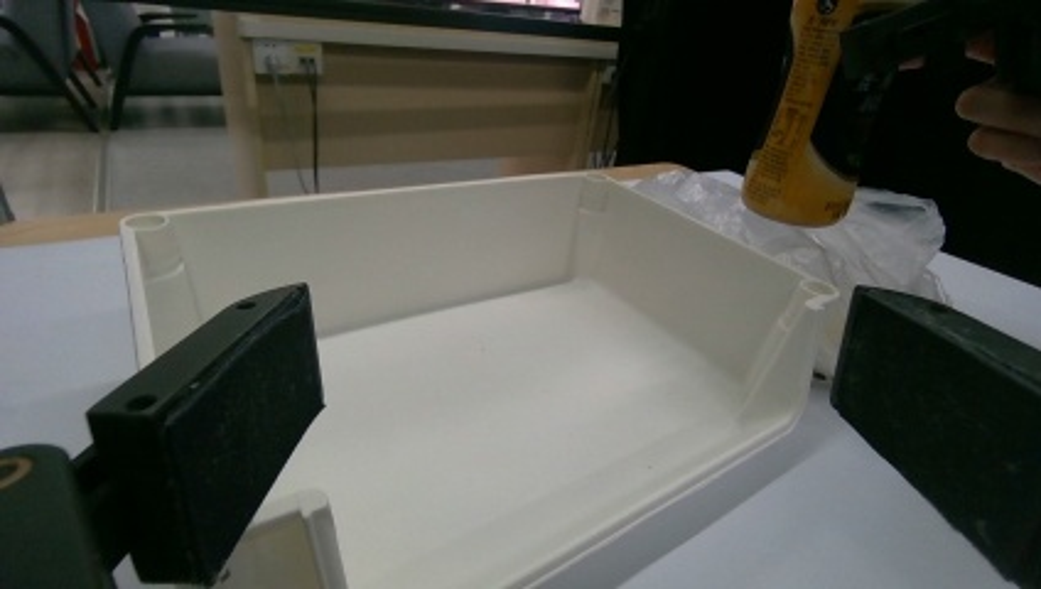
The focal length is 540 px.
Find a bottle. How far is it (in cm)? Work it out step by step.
Position in the image: (808, 155)
Edges: (781, 92), (873, 118)
Apparent size = √((873 − 781)² + (118 − 92)²) = 96 px
True size ≈ 4.7 cm
Distance from the camera = focal length × true size ÷ apparent size = 540 × 4.7 ÷ 96 = 26.4 cm
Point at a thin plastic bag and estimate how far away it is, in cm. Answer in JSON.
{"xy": [877, 249], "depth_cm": 37.3}
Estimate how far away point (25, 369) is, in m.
0.28
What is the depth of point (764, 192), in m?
0.30
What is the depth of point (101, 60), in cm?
293.0
